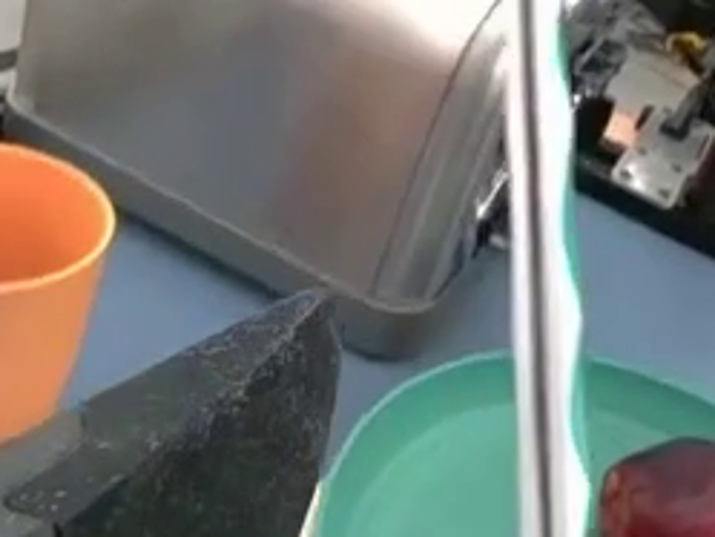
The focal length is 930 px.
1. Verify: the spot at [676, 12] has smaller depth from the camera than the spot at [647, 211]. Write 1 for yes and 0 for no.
0
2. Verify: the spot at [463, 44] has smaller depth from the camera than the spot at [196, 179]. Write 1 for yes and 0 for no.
1
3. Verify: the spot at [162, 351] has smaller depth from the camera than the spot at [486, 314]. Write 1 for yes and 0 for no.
1
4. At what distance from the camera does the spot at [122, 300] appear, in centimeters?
45.9 centimeters
